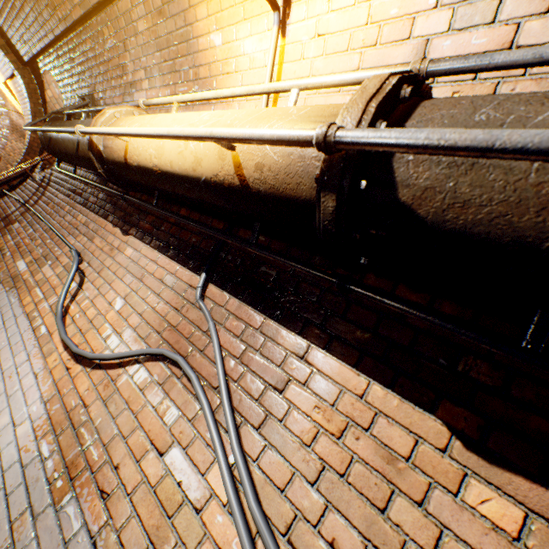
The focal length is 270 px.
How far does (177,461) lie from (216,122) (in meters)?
1.52

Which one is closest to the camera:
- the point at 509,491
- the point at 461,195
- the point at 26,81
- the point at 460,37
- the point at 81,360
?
the point at 461,195

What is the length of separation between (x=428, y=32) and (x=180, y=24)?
2.05 m

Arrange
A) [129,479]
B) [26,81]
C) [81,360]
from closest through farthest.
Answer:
[129,479], [81,360], [26,81]

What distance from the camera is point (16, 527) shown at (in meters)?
1.26

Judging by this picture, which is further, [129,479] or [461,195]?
[129,479]

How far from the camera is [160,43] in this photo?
2.52 meters

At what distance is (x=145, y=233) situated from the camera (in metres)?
2.56

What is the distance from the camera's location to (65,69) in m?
4.40

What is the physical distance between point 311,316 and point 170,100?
165 cm

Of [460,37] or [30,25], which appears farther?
[30,25]

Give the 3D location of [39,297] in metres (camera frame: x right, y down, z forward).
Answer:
(-2.24, 0.22, 2.61)

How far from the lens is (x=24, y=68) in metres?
5.66

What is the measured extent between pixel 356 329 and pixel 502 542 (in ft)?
2.48

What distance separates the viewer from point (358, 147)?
23.2 inches

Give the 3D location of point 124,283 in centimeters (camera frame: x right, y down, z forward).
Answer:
(-125, 8, 230)

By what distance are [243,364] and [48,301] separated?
86.4 inches

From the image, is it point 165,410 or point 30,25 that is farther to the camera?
point 30,25

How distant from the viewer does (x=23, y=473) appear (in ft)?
4.70

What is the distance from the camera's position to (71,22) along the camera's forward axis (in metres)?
3.31

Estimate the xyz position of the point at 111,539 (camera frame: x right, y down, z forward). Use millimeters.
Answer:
(-673, 1094, 1131)

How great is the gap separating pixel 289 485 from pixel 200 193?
1303mm

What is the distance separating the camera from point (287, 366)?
134 centimetres
